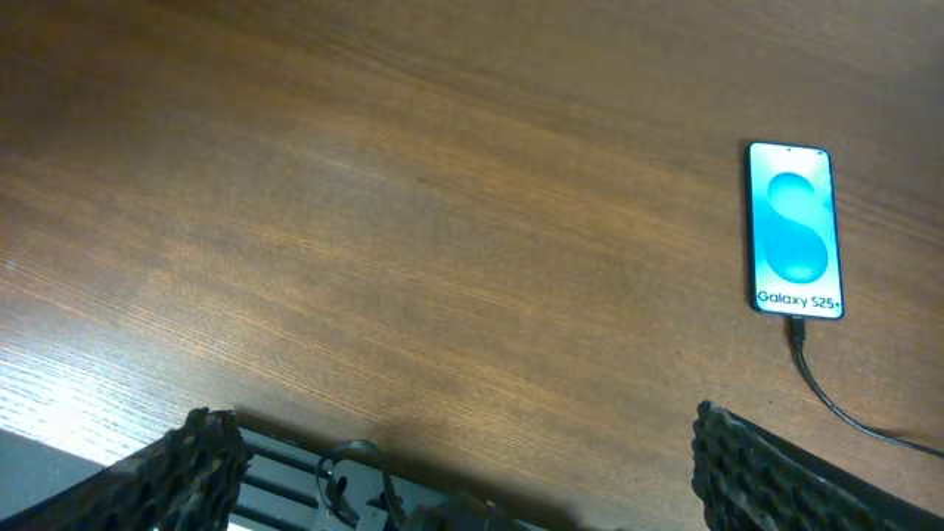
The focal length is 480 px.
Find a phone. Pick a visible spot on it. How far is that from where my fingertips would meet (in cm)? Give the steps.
Where the fingertips would meet: pixel (467, 436), depth ≈ 9.5 cm
Phone: pixel (794, 267), depth ≈ 40.4 cm
Forward = object depth - fingertip depth = 40.4 - 9.5 = 30.9 cm
Right of the fingertips ≈ 27.4 cm
Down from the fingertips ≈ -3.3 cm
Total distance = sqrt(forward^2 + right^2 + down^2) = sqrt(30.9^2 + 27.4^2 + (-3.3)^2) = 41.4 cm
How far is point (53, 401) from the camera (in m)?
0.358
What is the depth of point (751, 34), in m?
0.472
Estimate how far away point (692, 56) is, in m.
0.462
